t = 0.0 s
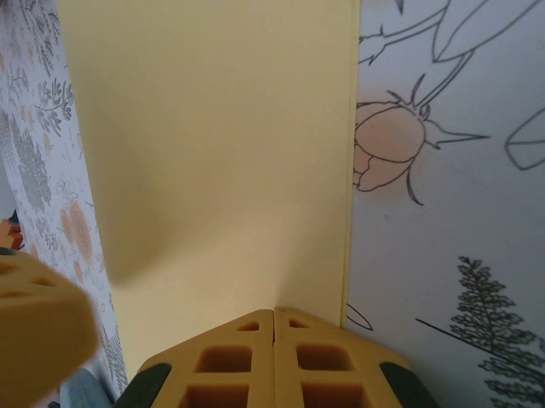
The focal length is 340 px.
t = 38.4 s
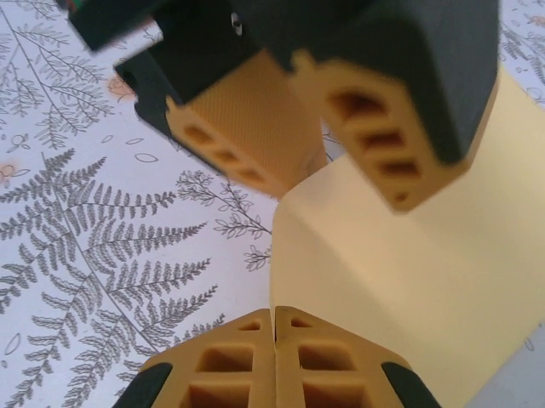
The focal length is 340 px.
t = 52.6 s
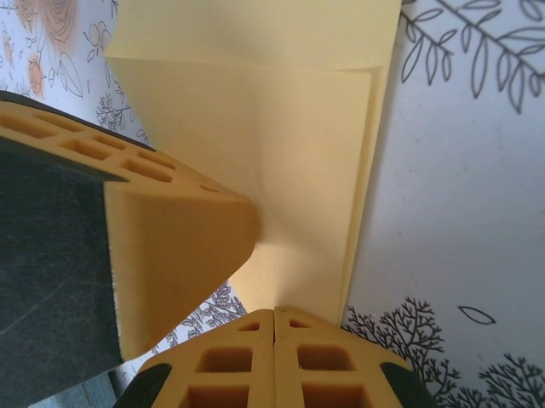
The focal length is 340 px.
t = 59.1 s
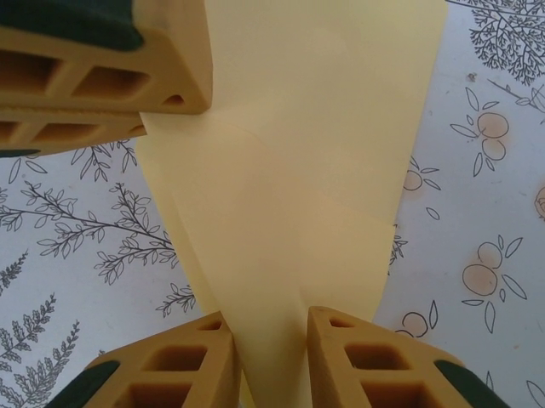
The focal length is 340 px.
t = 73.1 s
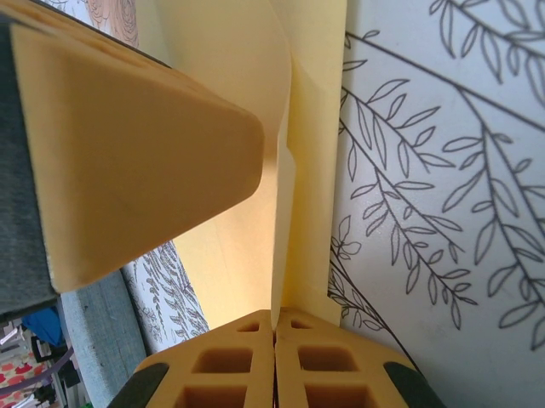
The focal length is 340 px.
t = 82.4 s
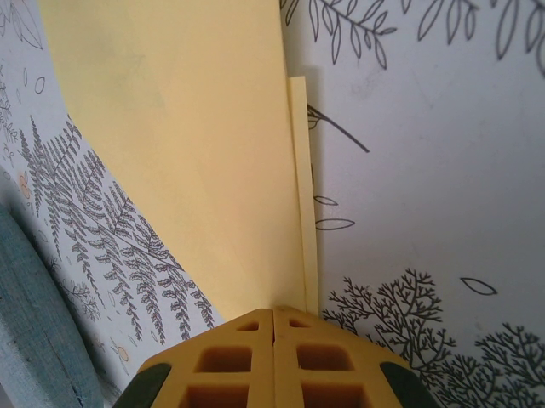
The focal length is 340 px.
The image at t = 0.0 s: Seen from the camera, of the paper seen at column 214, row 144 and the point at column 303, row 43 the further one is the paper seen at column 214, row 144.
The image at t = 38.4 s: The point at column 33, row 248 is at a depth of 6.1 in.
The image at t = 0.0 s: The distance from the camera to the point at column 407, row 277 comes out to 2.5 in.
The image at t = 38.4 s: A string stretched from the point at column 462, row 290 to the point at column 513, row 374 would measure 1.4 in.
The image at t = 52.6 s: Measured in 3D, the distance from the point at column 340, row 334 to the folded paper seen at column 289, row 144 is 1.7 in.
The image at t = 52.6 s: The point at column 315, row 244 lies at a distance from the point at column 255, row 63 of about 1.7 in.
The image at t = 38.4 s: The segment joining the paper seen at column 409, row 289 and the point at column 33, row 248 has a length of 6.7 in.
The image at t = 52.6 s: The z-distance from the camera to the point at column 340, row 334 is 3.0 in.
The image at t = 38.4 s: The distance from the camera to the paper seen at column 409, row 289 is 5.7 in.
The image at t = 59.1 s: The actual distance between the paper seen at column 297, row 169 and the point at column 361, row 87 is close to 1.7 in.
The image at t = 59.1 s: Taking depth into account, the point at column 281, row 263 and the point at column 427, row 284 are 2.2 in apart.
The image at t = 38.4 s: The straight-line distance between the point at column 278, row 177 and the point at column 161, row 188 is 3.3 in.
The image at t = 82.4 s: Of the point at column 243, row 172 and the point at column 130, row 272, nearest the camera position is the point at column 243, row 172.
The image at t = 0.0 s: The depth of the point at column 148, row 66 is 4.5 in.
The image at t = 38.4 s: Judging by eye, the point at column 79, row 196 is 6.6 in from the camera.
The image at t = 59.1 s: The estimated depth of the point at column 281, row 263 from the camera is 4.1 in.
